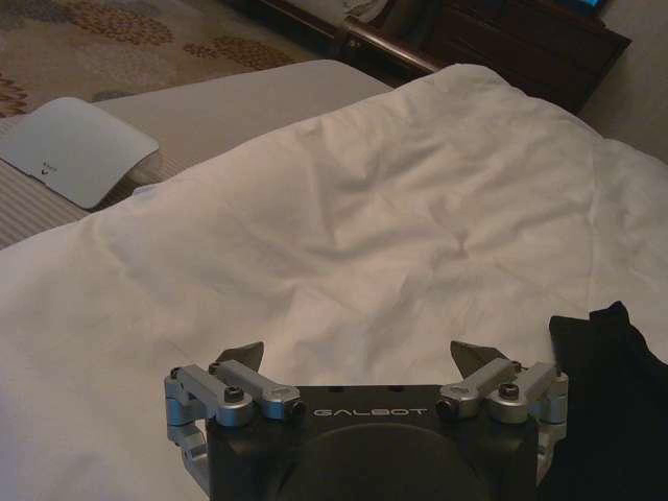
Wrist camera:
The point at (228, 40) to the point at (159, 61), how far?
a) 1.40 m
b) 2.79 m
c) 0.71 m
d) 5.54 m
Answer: c)
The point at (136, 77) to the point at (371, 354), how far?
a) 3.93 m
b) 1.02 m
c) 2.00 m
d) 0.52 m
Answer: c)
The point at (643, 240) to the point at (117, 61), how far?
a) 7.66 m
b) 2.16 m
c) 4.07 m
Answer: b)
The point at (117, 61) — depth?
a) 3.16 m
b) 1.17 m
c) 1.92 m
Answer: c)
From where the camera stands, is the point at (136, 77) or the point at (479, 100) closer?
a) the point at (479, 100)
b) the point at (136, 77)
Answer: a)
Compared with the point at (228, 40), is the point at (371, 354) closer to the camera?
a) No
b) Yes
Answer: b)
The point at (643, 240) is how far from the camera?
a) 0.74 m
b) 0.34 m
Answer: a)
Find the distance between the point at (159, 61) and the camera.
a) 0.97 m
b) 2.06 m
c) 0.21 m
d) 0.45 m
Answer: b)
